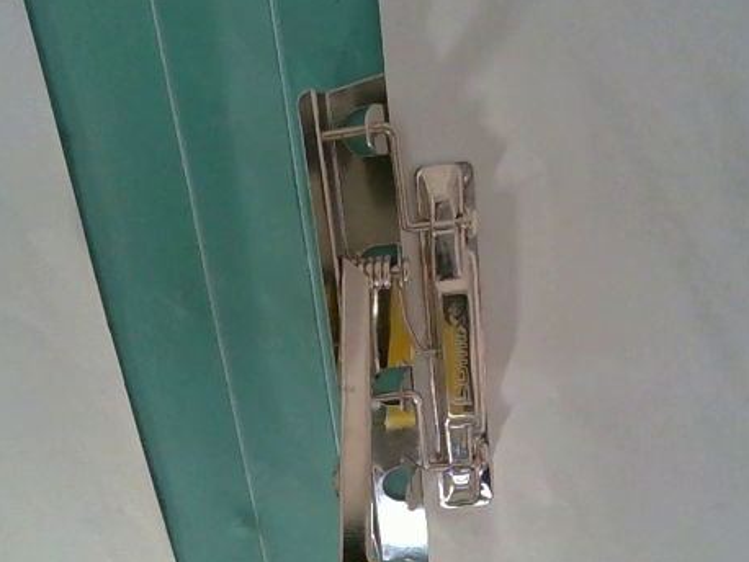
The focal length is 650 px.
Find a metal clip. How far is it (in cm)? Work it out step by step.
Pixel: (416, 252)
Edges: (377, 77), (429, 473)
Span in the image = √((429 − 377)² + (473 − 77)²) = 399 px
True span ≈ 7.4 cm
Distance from the camera = focal length × true span / span in the image = 650 × 7.4 / 399 = 12.1 cm
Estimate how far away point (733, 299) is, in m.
0.12
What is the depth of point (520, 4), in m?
0.11
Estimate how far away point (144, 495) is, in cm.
13.8
